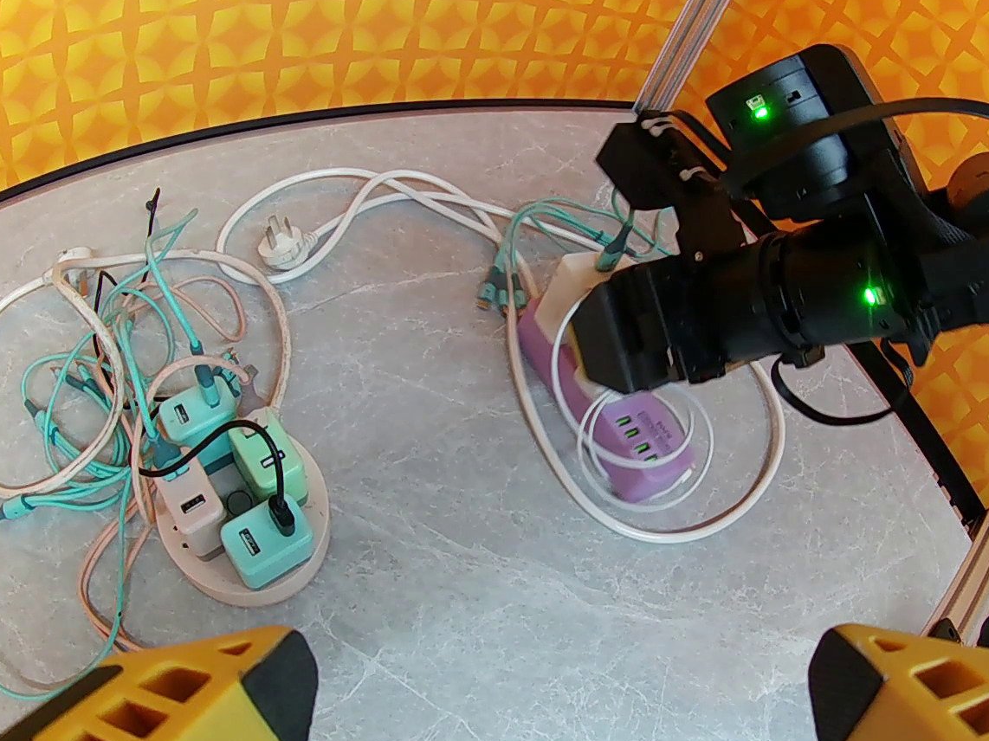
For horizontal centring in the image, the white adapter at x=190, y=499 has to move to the right.
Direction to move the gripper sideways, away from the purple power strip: left.
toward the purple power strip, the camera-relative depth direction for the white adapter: farther
